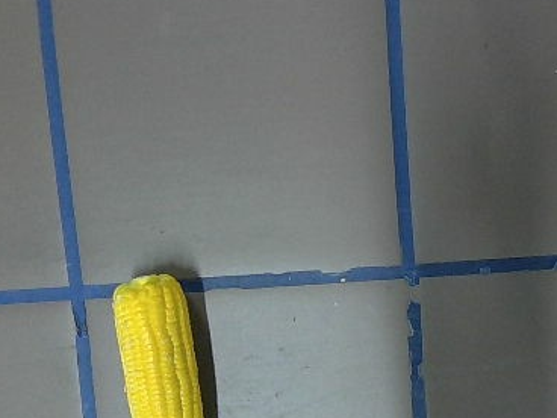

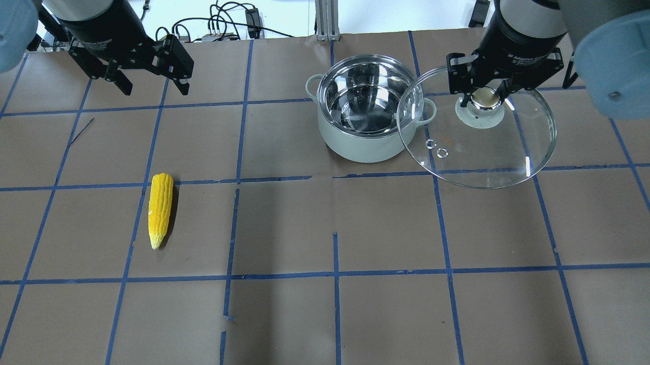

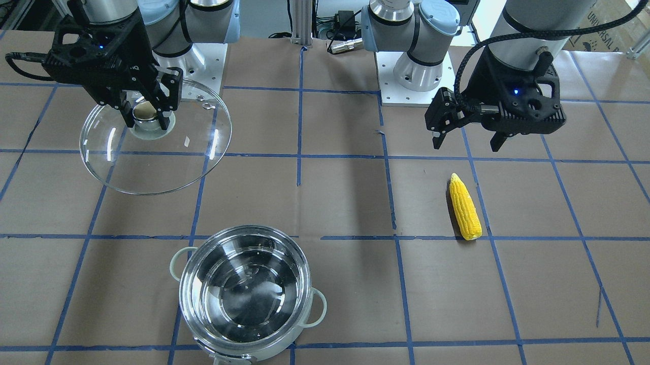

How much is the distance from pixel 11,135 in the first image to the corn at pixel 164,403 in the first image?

22.1 cm

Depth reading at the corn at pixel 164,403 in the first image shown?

47.9 cm

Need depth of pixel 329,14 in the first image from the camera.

49.7 cm

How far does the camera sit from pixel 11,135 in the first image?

53.0 cm

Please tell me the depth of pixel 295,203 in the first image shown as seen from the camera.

50.6 cm

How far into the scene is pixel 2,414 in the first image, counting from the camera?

54.0 cm

